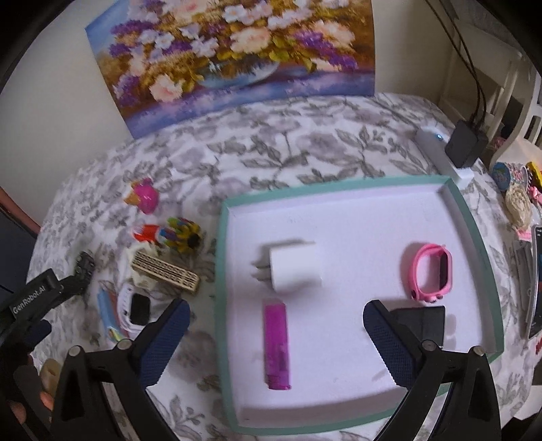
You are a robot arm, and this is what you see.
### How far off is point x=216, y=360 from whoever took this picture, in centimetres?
In camera coordinates, point x=216, y=360 has a depth of 17.4 cm.

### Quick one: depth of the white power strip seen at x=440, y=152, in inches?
Seen from the camera, the white power strip seen at x=440, y=152 lies at a depth of 8.5 in.

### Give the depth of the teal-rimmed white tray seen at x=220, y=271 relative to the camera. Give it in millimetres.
The range from the camera to the teal-rimmed white tray seen at x=220, y=271 is 188 mm.

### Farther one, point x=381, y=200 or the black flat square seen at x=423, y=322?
Ranking point x=381, y=200 and the black flat square seen at x=423, y=322 by depth, the farther comes out as point x=381, y=200.

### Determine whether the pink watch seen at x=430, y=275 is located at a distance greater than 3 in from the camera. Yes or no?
yes

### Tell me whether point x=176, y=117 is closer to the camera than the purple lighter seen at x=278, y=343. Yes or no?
no

